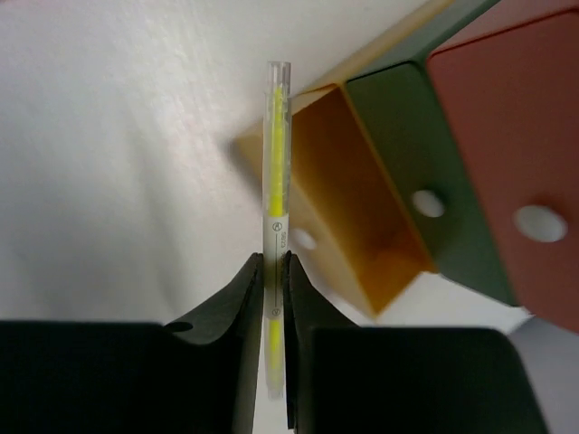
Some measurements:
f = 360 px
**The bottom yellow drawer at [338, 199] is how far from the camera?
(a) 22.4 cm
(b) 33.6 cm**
b

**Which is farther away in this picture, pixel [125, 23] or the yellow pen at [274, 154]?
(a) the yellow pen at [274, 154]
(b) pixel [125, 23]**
b

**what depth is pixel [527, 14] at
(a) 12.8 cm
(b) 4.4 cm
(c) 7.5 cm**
a

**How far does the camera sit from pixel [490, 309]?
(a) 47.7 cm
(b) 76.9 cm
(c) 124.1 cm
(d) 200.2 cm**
a

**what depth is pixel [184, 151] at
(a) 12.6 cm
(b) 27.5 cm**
b

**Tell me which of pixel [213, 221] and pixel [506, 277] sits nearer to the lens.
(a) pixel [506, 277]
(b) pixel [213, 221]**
a

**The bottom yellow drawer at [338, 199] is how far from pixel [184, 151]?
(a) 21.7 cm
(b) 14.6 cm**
b

